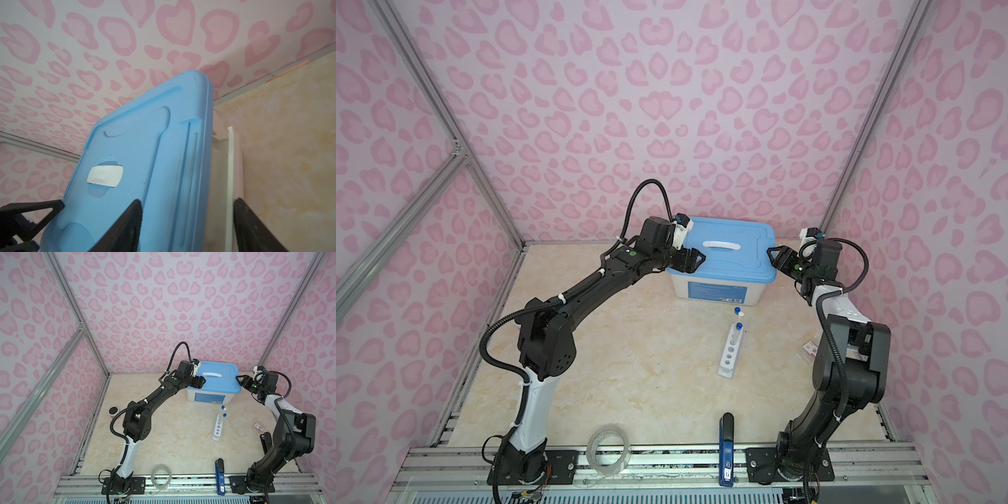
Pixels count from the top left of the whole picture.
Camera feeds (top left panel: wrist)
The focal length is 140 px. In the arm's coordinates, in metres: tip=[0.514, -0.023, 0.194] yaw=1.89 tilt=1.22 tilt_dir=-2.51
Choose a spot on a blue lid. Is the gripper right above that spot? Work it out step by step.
Blue lid: pixel (138, 141)
Spot straight below the gripper: (187, 207)
Error right in the image ≈ -0.073 m
Error up in the image ≈ 0.075 m
Image right, in the arm's axes = (cos(yaw), sin(yaw)) = (cos(1.89), sin(1.89)) = (-0.314, 0.949)
Image up, in the arm's axes = (-sin(yaw), cos(yaw)) = (-0.949, -0.314)
Move = error right · image right + error up · image up = -0.073 · (-0.314, 0.949) + 0.075 · (-0.949, -0.314) = (-0.048, -0.093) m
New position = tip + move = (0.514, -0.023) + (-0.048, -0.093) = (0.466, -0.116) m
Distance to move = √((-0.048)² + (-0.093)²) = 0.105 m
Lined up (within 0.02 m)? 0.105 ≥ 0.02, so no
